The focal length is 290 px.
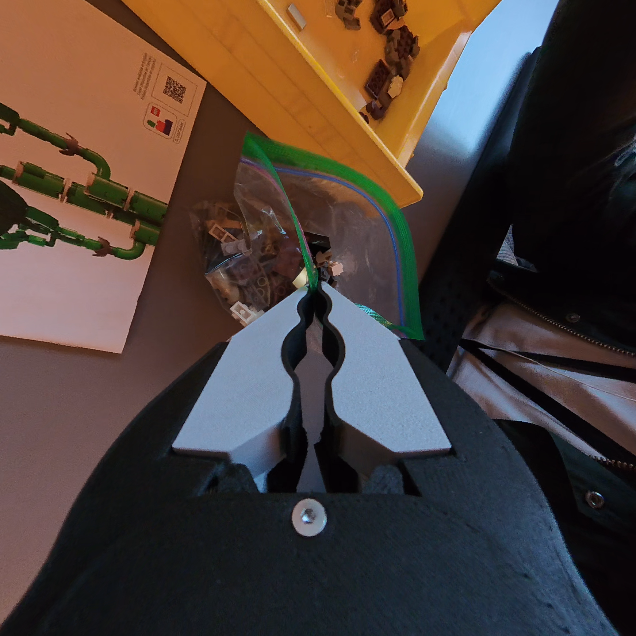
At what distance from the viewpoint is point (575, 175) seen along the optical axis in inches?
11.43

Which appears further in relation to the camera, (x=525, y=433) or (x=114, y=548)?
(x=525, y=433)

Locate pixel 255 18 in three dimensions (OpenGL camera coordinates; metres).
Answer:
(-0.029, 0.139, -0.133)

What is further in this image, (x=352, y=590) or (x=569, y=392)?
(x=569, y=392)

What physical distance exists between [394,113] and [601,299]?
0.305 m

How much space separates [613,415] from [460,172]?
299 millimetres

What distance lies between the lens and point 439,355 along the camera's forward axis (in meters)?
0.367

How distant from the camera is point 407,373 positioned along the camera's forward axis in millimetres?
84

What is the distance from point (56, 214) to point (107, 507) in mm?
191

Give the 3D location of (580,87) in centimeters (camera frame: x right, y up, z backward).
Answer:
(21.7, 19.1, -23.9)

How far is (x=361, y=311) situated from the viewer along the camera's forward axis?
110 millimetres

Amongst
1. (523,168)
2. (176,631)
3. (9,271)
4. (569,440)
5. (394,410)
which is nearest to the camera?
(176,631)

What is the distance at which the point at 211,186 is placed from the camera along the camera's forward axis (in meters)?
0.215

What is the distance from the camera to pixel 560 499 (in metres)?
0.260

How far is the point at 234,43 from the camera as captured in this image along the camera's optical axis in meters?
0.155

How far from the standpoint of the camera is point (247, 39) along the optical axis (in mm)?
147

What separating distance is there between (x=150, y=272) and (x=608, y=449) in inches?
16.05

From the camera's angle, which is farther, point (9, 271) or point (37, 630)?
point (9, 271)

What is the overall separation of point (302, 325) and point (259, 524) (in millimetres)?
65

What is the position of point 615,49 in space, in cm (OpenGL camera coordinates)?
(22.1, 20.1, -21.5)

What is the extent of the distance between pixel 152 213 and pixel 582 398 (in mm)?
413

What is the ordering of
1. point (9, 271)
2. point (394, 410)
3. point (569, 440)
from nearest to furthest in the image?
point (394, 410)
point (9, 271)
point (569, 440)

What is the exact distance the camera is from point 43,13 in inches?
6.17
